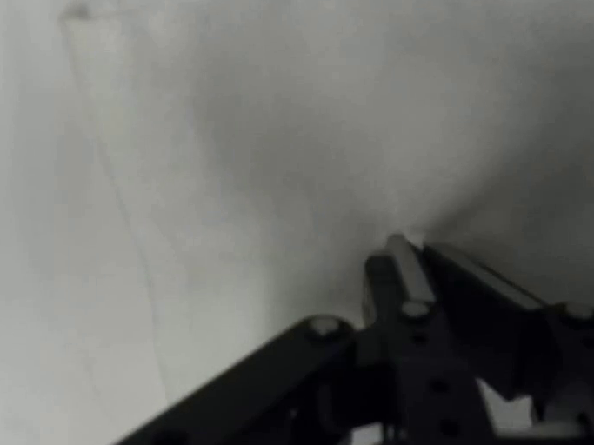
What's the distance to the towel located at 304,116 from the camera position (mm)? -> Approximately 179 millimeters.
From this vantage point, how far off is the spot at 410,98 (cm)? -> Approximately 17.0 centimeters.
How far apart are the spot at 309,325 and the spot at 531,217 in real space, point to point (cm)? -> Approximately 8.4 centimeters.
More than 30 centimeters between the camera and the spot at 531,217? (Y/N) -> N.
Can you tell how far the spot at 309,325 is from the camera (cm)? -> Approximately 12.1 centimeters.
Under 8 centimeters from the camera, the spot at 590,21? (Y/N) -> N.
